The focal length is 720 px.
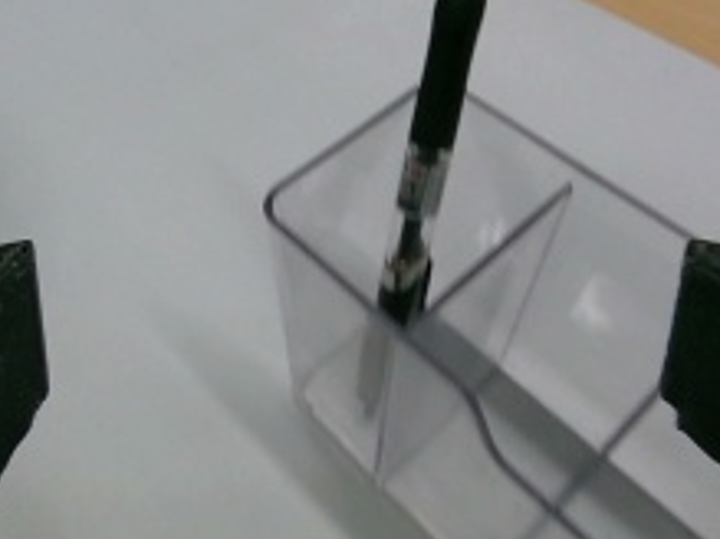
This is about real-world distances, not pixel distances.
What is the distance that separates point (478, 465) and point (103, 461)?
0.133 m

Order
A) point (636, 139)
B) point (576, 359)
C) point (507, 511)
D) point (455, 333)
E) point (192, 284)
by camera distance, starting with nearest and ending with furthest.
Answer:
1. point (507, 511)
2. point (455, 333)
3. point (576, 359)
4. point (192, 284)
5. point (636, 139)

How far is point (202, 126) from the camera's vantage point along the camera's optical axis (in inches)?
12.20

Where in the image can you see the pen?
[429,152]

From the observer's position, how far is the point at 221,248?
0.898 ft

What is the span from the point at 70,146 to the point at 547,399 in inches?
8.65

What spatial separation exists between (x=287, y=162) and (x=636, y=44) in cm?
17.7

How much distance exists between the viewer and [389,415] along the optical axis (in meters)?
0.174

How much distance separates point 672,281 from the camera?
0.168 m

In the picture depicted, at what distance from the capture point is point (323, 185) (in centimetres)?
17.1

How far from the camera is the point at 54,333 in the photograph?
9.91 inches

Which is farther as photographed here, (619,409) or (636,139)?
(636,139)

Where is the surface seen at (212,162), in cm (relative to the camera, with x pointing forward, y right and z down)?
(29.8, -6.3, -4.6)

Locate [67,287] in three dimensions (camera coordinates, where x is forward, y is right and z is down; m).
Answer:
(0.262, -0.111, 0.007)

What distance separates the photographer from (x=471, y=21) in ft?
0.537

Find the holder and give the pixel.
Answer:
(465, 373)

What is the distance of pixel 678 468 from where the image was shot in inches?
9.16

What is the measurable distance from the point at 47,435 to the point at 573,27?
294 mm

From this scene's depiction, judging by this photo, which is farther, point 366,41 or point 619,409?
point 366,41
